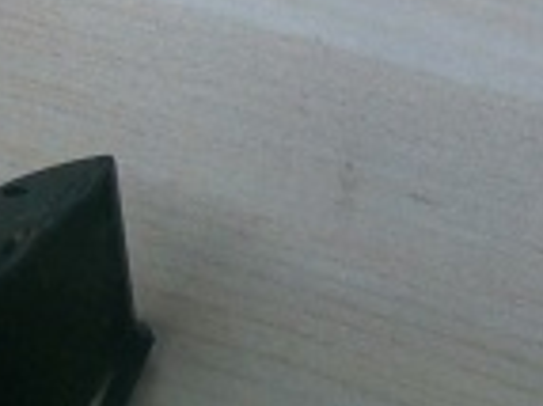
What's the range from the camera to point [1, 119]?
5.8 in
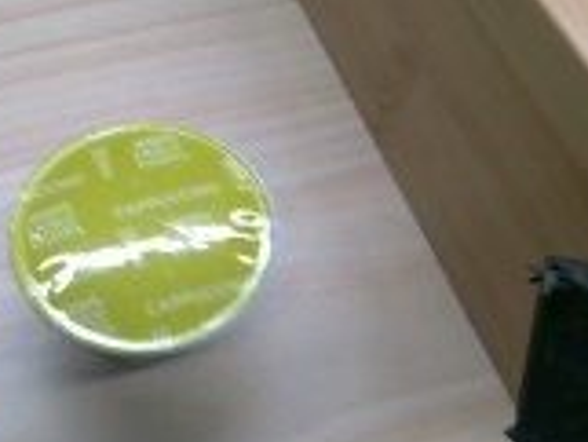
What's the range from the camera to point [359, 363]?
7.3 in
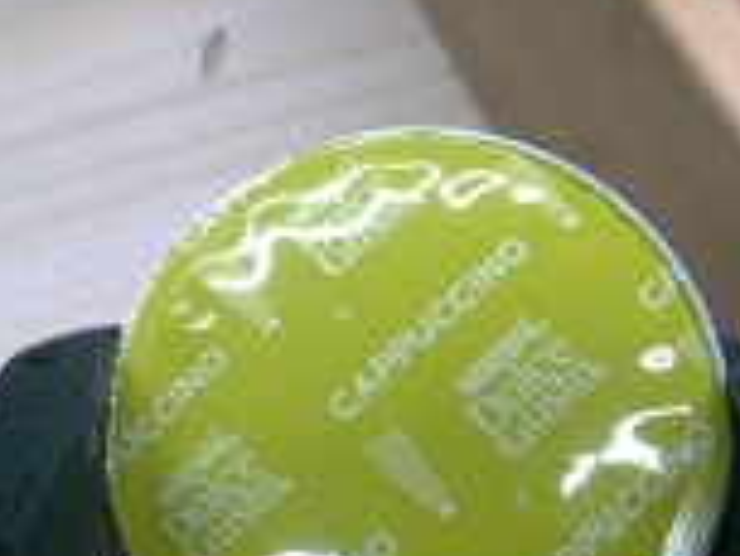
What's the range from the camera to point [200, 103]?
9.7 in
